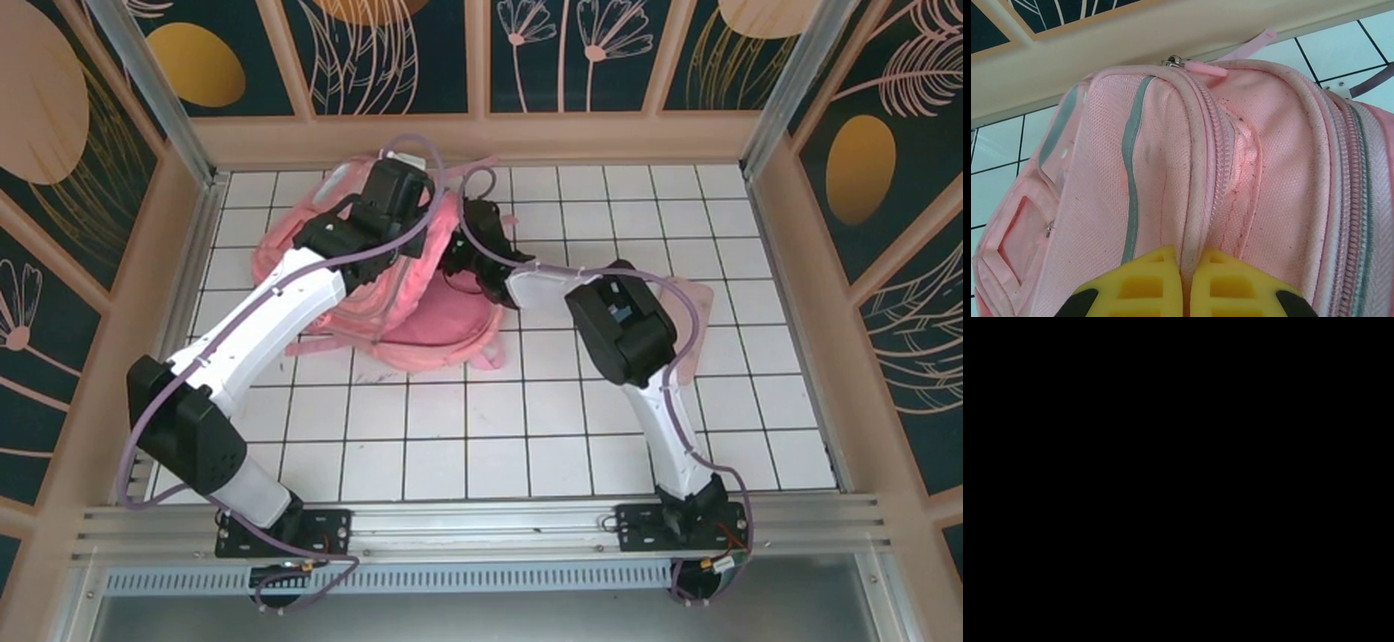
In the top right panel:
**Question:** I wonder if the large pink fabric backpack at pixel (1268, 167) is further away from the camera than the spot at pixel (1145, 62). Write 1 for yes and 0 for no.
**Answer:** 0

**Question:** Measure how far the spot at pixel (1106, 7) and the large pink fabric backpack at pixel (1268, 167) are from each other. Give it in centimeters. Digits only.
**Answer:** 38.6

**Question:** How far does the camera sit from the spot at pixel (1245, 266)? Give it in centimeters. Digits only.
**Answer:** 7.5

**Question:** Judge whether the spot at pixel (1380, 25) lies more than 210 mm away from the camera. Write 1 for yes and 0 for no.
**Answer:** 1

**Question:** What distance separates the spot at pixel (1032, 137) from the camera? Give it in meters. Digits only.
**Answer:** 0.479

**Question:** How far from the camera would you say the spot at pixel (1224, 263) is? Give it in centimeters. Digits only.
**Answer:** 7.7

